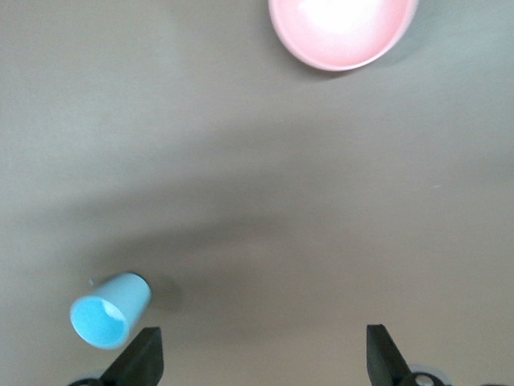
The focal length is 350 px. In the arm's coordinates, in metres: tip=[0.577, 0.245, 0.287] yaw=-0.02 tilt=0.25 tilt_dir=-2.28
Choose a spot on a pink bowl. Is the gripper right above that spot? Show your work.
Pink bowl: pixel (334, 27)
Going straight down, the gripper lands at: (313, 182)
Offset right in the image ≈ 0.023 m
Offset up in the image ≈ 0.172 m
Image right, in the arm's axes = (cos(yaw), sin(yaw)) = (cos(-0.02), sin(-0.02)) = (1.000, -0.020)
Image up, in the arm's axes = (-sin(yaw), cos(yaw)) = (0.020, 1.000)
Move = offset right · image right + offset up · image up = 0.023 · (1.000, -0.020) + 0.172 · (0.020, 1.000) = (0.026, 0.172) m
New position = tip + move = (0.577, 0.245) + (0.026, 0.172) = (0.603, 0.417) m
Length of the move = √(0.026² + 0.172²) = 0.174 m
Lined up (within 0.02 m)? 0.174 ≥ 0.02, so no
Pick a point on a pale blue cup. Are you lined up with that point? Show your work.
Pale blue cup: pixel (104, 316)
Going straight down, the gripper lands at: (313, 182)
Offset right in the image ≈ -0.280 m
Offset up in the image ≈ -0.181 m
Image right, in the arm's axes = (cos(yaw), sin(yaw)) = (cos(-0.02), sin(-0.02)) = (1.000, -0.020)
Image up, in the arm's axes = (-sin(yaw), cos(yaw)) = (0.020, 1.000)
Move = offset right · image right + offset up · image up = -0.280 · (1.000, -0.020) + (-0.181) · (0.020, 1.000) = (-0.284, -0.175) m
New position = tip + move = (0.577, 0.245) + (-0.284, -0.175) = (0.293, 0.070) m
Length of the move = √((-0.284)² + (-0.175)²) = 0.334 m
Lined up (within 0.02 m)? 0.334 ≥ 0.02, so no
